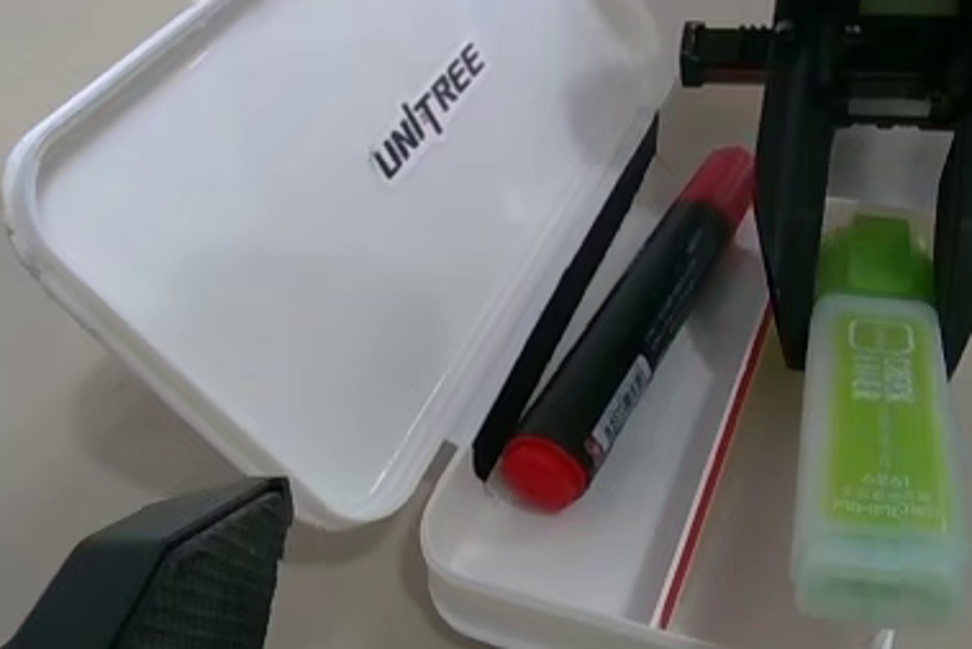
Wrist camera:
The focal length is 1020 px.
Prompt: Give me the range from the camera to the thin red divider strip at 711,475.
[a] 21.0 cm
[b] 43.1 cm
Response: a

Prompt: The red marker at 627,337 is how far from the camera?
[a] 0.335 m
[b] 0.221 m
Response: b

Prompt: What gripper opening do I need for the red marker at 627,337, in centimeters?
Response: 1.7 cm

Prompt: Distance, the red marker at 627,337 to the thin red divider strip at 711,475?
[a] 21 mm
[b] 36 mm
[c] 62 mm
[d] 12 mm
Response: b

